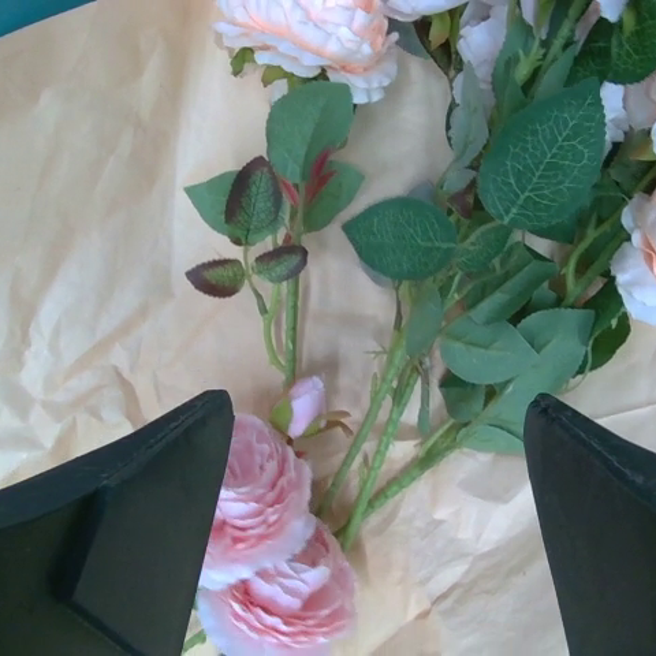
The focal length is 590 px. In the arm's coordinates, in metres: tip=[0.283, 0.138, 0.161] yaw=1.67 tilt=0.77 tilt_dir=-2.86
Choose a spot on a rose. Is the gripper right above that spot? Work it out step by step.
Rose: at (282, 614)
Spot straight below the gripper: (422, 345)
Error right in the image ~ -0.057 m
Error up in the image ~ -0.114 m
Image right, in the arm's axes = (cos(yaw), sin(yaw)) = (cos(1.67), sin(1.67)) = (-0.099, 0.995)
Image up, in the arm's axes = (-sin(yaw), cos(yaw)) = (-0.995, -0.099)
Move = error right * image right + error up * image up = -0.057 * (-0.099, 0.995) + (-0.114) * (-0.995, -0.099) = (0.119, -0.045) m
New position = tip + move = (0.283, 0.138) + (0.119, -0.045) = (0.402, 0.093) m
Distance to move = sqrt(0.119**2 + (-0.045)**2) = 0.127 m
Lined up (within 0.02 m)? 0.127 >= 0.02, so no
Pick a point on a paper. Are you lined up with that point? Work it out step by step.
Paper: at (19, 334)
Spot straight below the gripper: (422, 345)
Error right in the image ~ -0.191 m
Error up in the image ~ 0.003 m
Image right, in the arm's axes = (cos(yaw), sin(yaw)) = (cos(1.67), sin(1.67)) = (-0.099, 0.995)
Image up, in the arm's axes = (-sin(yaw), cos(yaw)) = (-0.995, -0.099)
Move = error right * image right + error up * image up = -0.191 * (-0.099, 0.995) + 0.003 * (-0.995, -0.099) = (0.016, -0.190) m
New position = tip + move = (0.283, 0.138) + (0.016, -0.190) = (0.299, -0.052) m
Distance to move = sqrt(0.016**2 + (-0.190)**2) = 0.191 m
Lined up (within 0.02 m)? 0.191 >= 0.02, so no
